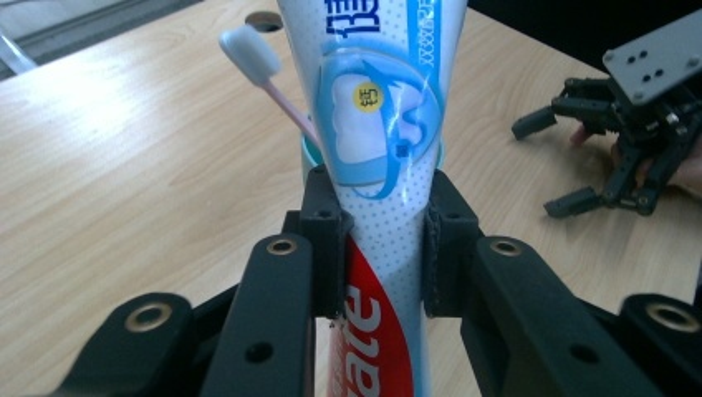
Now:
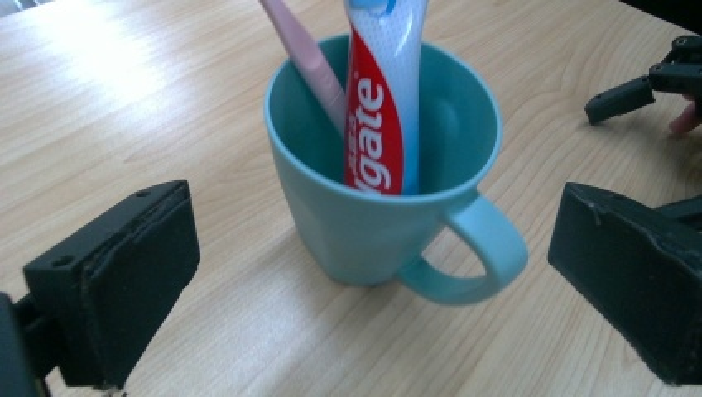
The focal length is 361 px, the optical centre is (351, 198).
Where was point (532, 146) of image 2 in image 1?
[475, 158]
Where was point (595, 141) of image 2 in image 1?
[520, 152]
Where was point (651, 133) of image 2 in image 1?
[559, 144]
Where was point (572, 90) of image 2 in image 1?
[503, 113]
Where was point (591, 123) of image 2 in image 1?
[517, 139]
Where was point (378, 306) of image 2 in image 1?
hidden
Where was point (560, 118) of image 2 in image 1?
[495, 135]
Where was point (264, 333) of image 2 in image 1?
hidden
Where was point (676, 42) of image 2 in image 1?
[567, 82]
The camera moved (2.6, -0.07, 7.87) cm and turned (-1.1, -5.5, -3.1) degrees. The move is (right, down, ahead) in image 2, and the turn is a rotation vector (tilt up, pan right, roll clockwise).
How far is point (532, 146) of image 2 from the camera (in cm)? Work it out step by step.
In image 1: (475, 158)
Lens distortion: small
Corrected for the turn = (475, 158) rotated by (1.1, 5.5, 3.1) degrees = (518, 157)
Disparity in x = 518 - 532 = -14 px
Pixels from centre = 518 - 351 = 167 px
Depth = (focal length × move right - pixels from centre × move ahead) / disparity = (361 × 2.6 - 167 × 7.87) / (-14) = (938.6 - 1314.29) / (-14) = -375.69 / (-14) = 26.8 cm
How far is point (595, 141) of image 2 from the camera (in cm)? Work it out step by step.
In image 1: (520, 152)
Lens distortion: small
Corrected for the turn = (520, 152) rotated by (1.1, 5.5, 3.1) degrees = (567, 153)
Disparity in x = 567 - 595 = -28 px
Pixels from centre = 567 - 351 = 216 px
Depth = (focal length × move right - pixels from centre × move ahead) / disparity = (361 × 2.6 - 216 × 7.87) / (-28) = (938.6 - 1699.92) / (-28) = -761.32 / (-28) = 27.2 cm
